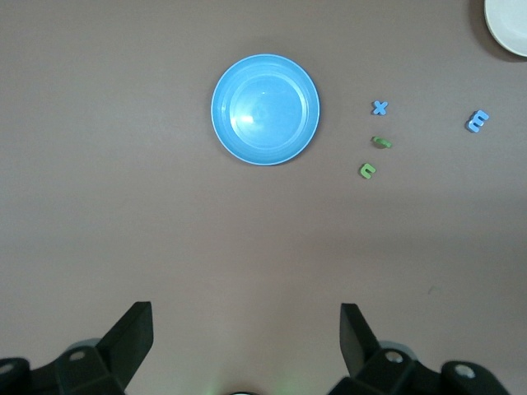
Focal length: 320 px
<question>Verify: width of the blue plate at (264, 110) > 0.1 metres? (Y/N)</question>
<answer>Y.</answer>
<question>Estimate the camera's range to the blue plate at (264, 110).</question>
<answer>0.601 metres.</answer>
